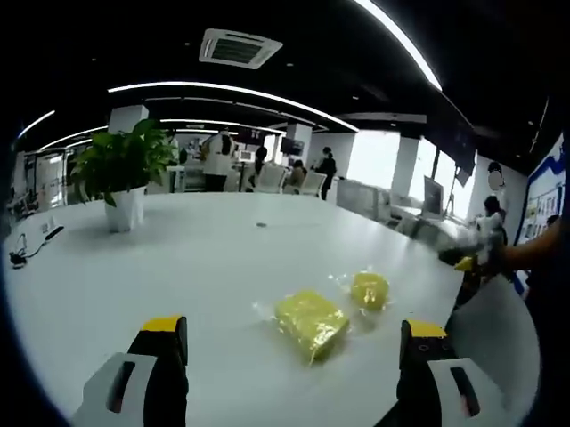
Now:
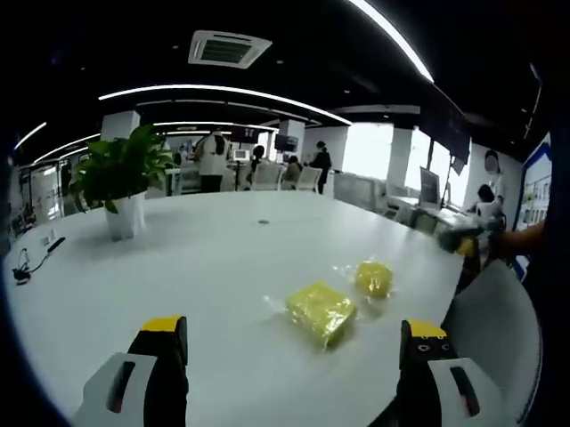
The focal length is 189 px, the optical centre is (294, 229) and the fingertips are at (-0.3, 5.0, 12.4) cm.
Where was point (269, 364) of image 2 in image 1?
[252, 373]
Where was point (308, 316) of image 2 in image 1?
[297, 327]
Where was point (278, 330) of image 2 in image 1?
[265, 339]
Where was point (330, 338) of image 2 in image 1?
[318, 351]
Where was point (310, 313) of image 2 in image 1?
[299, 323]
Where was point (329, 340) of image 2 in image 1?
[316, 353]
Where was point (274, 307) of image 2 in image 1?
[263, 314]
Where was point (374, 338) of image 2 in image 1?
[367, 352]
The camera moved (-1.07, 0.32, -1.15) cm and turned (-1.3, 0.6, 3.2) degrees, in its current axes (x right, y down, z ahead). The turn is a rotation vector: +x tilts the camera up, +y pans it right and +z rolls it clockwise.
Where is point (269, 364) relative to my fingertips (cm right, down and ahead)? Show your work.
Same point in image 1: (252, 373)
Lens distortion: too large to triangulate
Estimated depth ≈ 18.7 cm
Right of the camera ≈ -3.0 cm
Down from the camera ≈ 16.4 cm
Offset = (right, down, depth) − fingertips = (-3.0, 16.4, 18.7) − (-0.3, 5.0, 12.4) = (-2.7, 11.4, 6.3) cm
Between the fingers? no
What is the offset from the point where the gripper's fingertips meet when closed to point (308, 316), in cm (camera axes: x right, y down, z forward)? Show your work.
Same point in image 1: (297, 327)
Lens distortion: small
Without the rotation = (297, 327) rotated by (1.3, -0.6, -3.2) degrees = (300, 321)
Shift in x = 300 − 308 = -8 px, too small to triangulate
Estimated depth ≈ 23.3 cm
Right of the camera ≈ 1.9 cm
Down from the camera ≈ 11.6 cm
Offset = (right, down, depth) − fingertips = (1.9, 11.6, 23.3) − (-0.3, 5.0, 12.4) = (2.2, 6.6, 10.9) cm
Between the fingers? no
